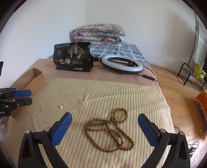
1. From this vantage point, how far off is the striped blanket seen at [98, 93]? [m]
0.275 m
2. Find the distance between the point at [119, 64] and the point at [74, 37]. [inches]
36.3 in
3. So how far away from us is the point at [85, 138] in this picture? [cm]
16.4 cm
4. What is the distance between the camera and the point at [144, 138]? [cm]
16.1 cm
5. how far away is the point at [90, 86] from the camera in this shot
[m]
0.303 m
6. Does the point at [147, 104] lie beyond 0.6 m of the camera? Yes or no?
no
